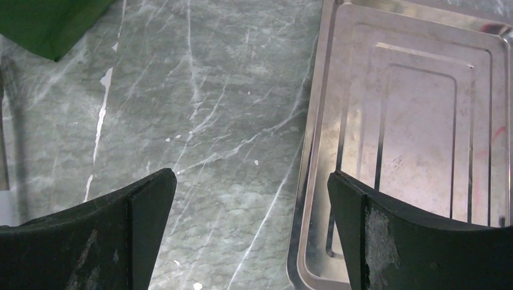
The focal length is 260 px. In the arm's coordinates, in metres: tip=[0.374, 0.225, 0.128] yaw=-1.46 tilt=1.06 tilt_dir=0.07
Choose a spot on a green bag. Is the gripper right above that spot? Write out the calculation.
Green bag: at (45, 24)
Spot straight below the gripper: (247, 184)
Gap right in the picture ≈ -0.184 m
Gap up in the picture ≈ 0.140 m
Picture right, in the arm's axes = (cos(yaw), sin(yaw)) = (cos(-1.46), sin(-1.46)) = (0.111, -0.994)
Picture up, in the arm's axes = (-sin(yaw), cos(yaw)) = (0.994, 0.111)
Move = gap right × picture right + gap up × picture up = -0.184 × (0.111, -0.994) + 0.140 × (0.994, 0.111) = (0.119, 0.198) m
New position = tip + move = (0.374, 0.225) + (0.119, 0.198) = (0.493, 0.423) m
Distance to move = √(0.119² + 0.198²) = 0.231 m
Lined up (within 0.02 m)? 0.231 ≥ 0.02, so no
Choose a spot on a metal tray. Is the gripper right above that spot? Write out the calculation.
Metal tray: at (408, 121)
Spot straight below the gripper: (247, 184)
Gap right in the picture ≈ 0.180 m
Gap up in the picture ≈ 0.072 m
Picture right, in the arm's axes = (cos(yaw), sin(yaw)) = (cos(-1.46), sin(-1.46)) = (0.111, -0.994)
Picture up, in the arm's axes = (-sin(yaw), cos(yaw)) = (0.994, 0.111)
Move = gap right × picture right + gap up × picture up = 0.180 × (0.111, -0.994) + 0.072 × (0.994, 0.111) = (0.092, -0.171) m
New position = tip + move = (0.374, 0.225) + (0.092, -0.171) = (0.466, 0.054) m
Distance to move = √(0.092² + (-0.171)²) = 0.194 m
Lined up (within 0.02 m)? 0.194 ≥ 0.02, so no
